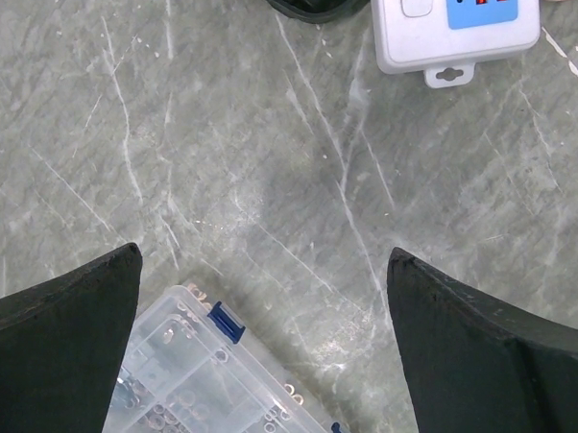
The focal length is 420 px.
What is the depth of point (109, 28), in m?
0.290
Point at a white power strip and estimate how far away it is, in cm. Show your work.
Location: (455, 19)
Opposite edges: (374, 30), (539, 30)
Apparent size = 539 − 374 = 165 px
Physical size ≈ 8.1 cm
Depth = focal length × physical size / apparent size = 420 × 8.1 / 165 = 20.6 cm
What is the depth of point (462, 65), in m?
0.229
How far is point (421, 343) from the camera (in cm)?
11.1
